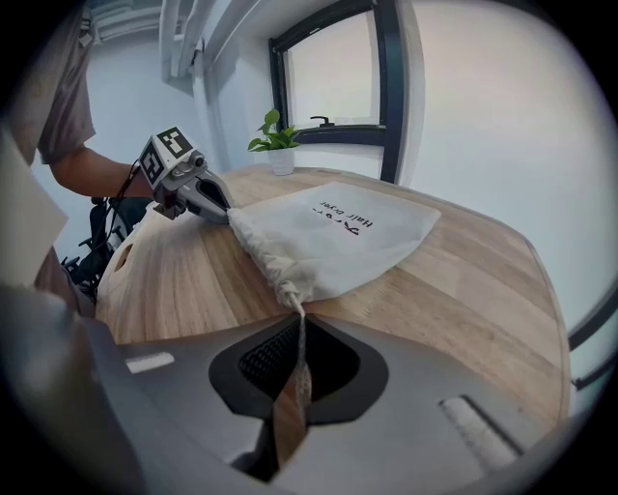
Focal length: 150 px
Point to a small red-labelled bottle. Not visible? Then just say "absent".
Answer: absent
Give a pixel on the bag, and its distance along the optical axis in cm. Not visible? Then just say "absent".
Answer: 329,237, 17.6 centimeters
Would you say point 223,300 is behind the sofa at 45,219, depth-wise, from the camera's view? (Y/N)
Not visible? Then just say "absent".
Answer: absent
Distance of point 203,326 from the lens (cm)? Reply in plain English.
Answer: From the lens, point 203,326 is about 10.4 centimeters away.
